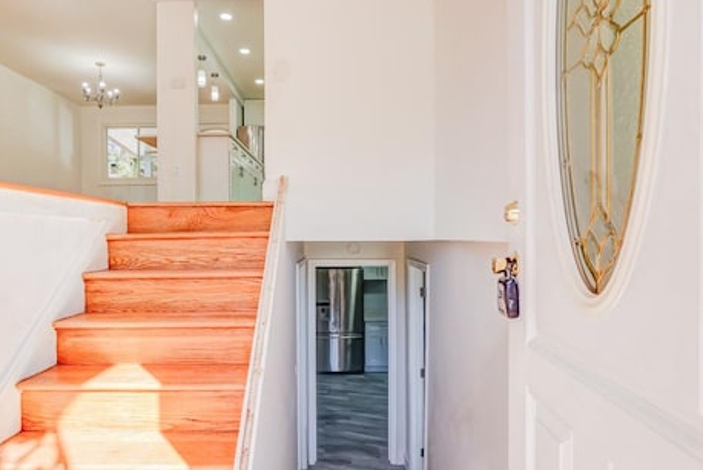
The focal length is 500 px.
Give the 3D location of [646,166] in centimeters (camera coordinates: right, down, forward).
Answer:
(42, -10, 74)

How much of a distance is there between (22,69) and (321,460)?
20.4 feet

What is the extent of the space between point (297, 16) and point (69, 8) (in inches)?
121

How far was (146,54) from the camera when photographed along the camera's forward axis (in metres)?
6.19

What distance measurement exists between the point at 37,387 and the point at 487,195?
191 centimetres

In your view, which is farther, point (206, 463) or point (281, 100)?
point (281, 100)

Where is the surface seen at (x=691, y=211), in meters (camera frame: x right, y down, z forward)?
(0.42, -0.03, 0.64)

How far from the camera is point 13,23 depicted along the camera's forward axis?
507cm

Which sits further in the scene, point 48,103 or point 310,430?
point 48,103

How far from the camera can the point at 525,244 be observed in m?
1.21

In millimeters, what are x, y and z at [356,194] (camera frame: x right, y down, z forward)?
(28, -259, 3195)

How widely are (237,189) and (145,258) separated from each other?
332cm

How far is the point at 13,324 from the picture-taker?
72.9 inches

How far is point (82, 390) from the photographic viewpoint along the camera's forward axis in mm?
1792

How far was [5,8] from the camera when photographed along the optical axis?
4727mm

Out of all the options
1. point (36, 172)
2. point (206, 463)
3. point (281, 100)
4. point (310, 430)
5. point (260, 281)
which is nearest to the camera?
point (206, 463)

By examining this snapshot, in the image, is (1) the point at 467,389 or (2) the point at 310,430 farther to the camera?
(2) the point at 310,430

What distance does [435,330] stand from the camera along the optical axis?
3.55 metres

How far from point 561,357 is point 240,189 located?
550cm

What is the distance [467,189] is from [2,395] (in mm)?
2093

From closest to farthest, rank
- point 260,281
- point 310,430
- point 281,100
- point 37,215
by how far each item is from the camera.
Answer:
1. point 37,215
2. point 260,281
3. point 281,100
4. point 310,430

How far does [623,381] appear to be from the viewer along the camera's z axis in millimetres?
784

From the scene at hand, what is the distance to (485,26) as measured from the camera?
2.14m
